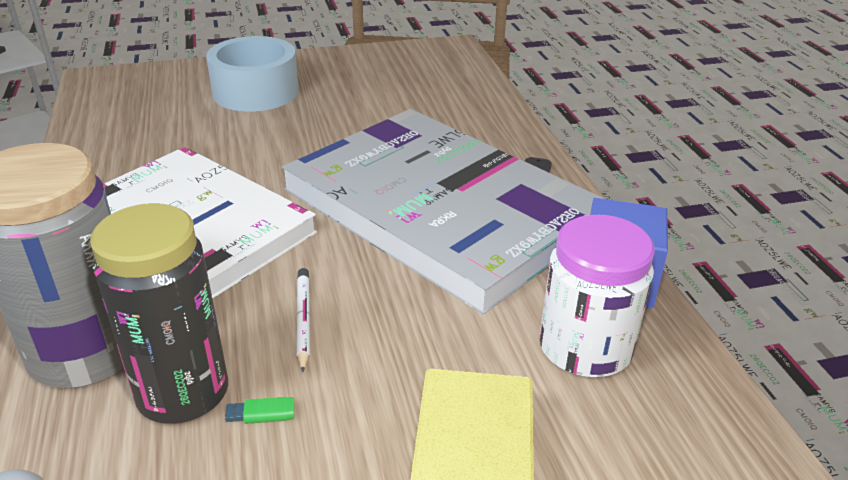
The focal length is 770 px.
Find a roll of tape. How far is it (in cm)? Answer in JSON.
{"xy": [254, 80], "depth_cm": 82.7}
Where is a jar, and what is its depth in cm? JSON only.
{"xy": [161, 310], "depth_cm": 43.4}
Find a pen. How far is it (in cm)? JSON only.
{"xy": [303, 317], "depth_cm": 56.5}
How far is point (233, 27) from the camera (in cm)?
334.3
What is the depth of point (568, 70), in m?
3.031
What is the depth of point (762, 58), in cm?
315.6
